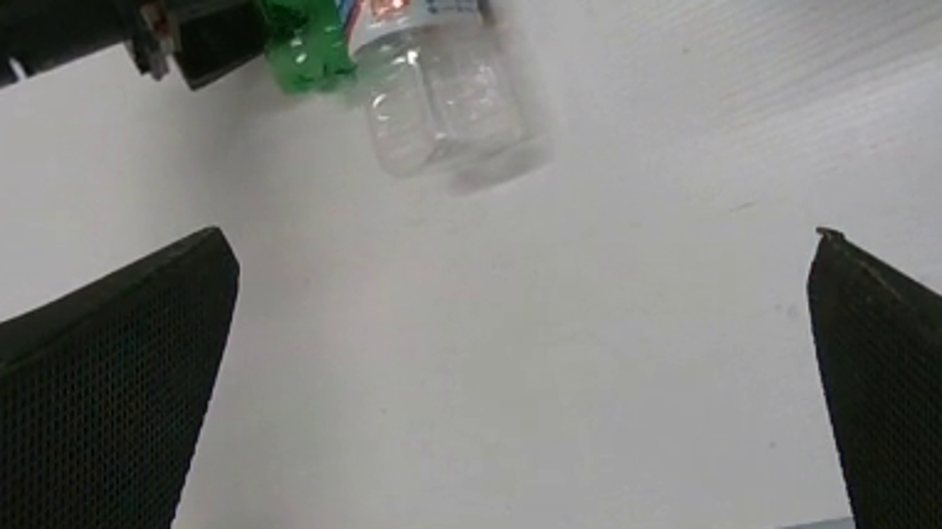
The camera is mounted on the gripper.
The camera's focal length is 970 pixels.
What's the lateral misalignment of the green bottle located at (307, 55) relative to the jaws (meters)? left by 0.142 m
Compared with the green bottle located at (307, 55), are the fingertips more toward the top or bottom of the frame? bottom
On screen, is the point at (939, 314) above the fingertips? no
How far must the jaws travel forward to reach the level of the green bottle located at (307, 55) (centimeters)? approximately 31.1 cm
